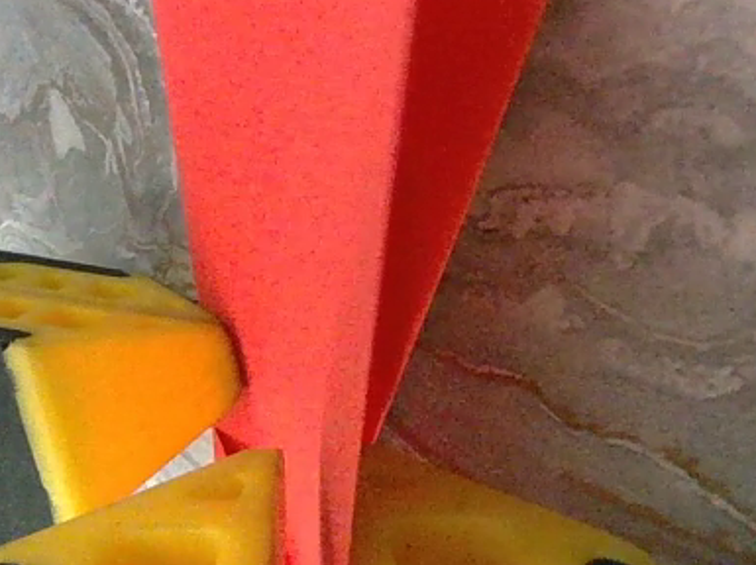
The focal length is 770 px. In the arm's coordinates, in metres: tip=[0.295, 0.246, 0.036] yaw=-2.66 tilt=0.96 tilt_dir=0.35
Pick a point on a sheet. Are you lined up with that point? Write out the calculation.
Sheet: at (295, 112)
Spot straight below the gripper: (426, 420)
Error right in the image ≈ -0.021 m
Error up in the image ≈ 0.039 m
Image right, in the arm's axes = (cos(yaw), sin(yaw)) = (cos(-2.66), sin(-2.66)) = (-0.886, -0.463)
Image up, in the arm's axes = (-sin(yaw), cos(yaw)) = (0.463, -0.886)
Move = error right · image right + error up · image up = -0.021 · (-0.886, -0.463) + 0.039 · (0.463, -0.886) = (0.037, -0.025) m
Goal = tip + move = (0.295, 0.246) + (0.037, -0.025) = (0.332, 0.221) m
Length of the move = √(0.037² + (-0.025)²) = 0.045 m
Lined up (within 0.02 m)? 0.045 ≥ 0.02, so no
